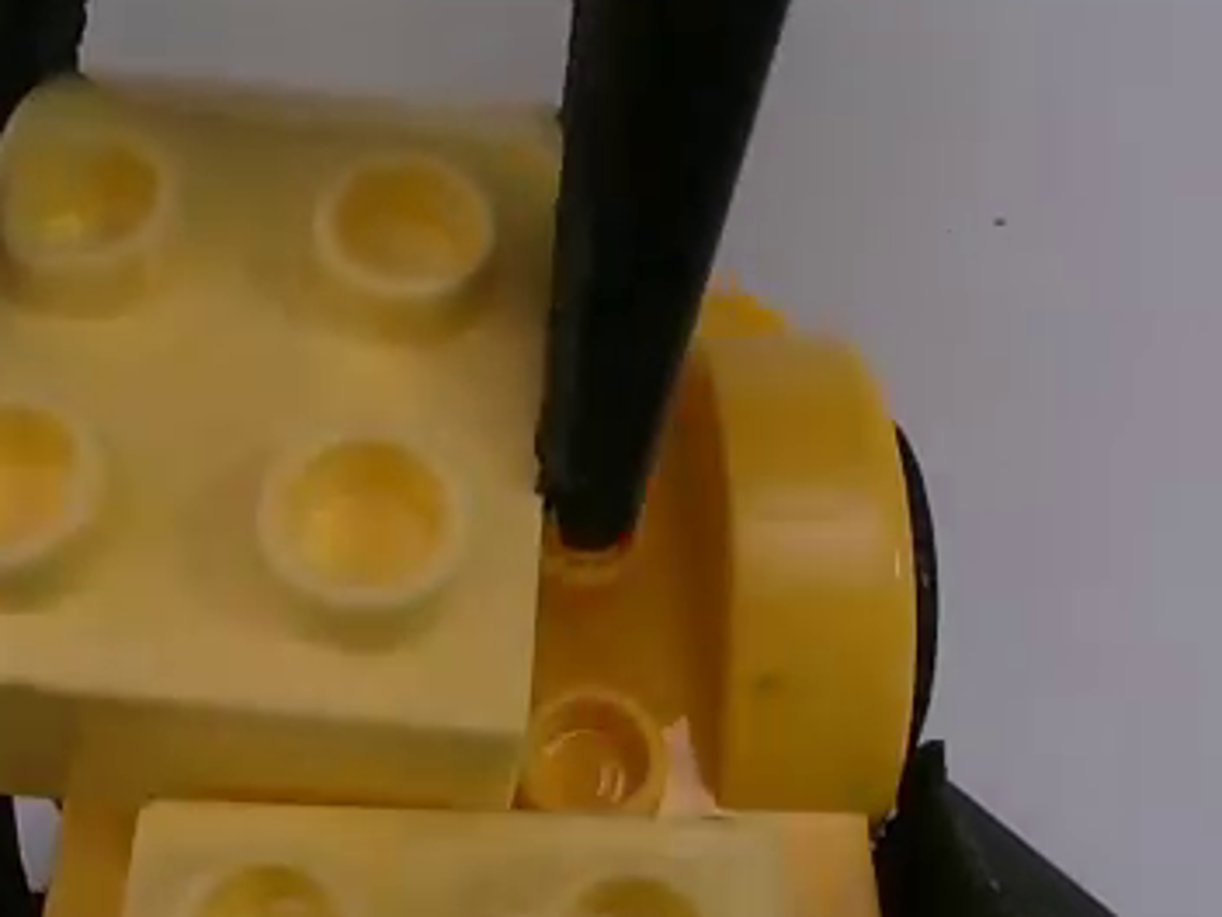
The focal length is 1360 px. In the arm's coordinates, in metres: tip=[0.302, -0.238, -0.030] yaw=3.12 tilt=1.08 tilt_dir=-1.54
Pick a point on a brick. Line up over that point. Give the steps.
Brick: pixel (227, 439)
Spot straight below the gripper: (432, 869)
Error right in the image ~ -0.006 m
Error up in the image ~ 0.010 m
Image right, in the arm's axes = (cos(yaw), sin(yaw)) = (cos(3.12), sin(3.12)) = (-1.000, 0.022)
Image up, in the arm's axes = (-sin(yaw), cos(yaw)) = (-0.022, -1.000)
Move = error right * image right + error up * image up = -0.006 * (-1.000, 0.022) + 0.010 * (-0.022, -1.000) = (0.006, -0.010) m
Goal = tip + move = (0.302, -0.238) + (0.006, -0.010) = (0.308, -0.248) m
Distance to move = sqrt(0.006**2 + (-0.010)**2) = 0.012 m
Lined up before moving (within 0.02 m)? 0.012 < 0.02, so yes
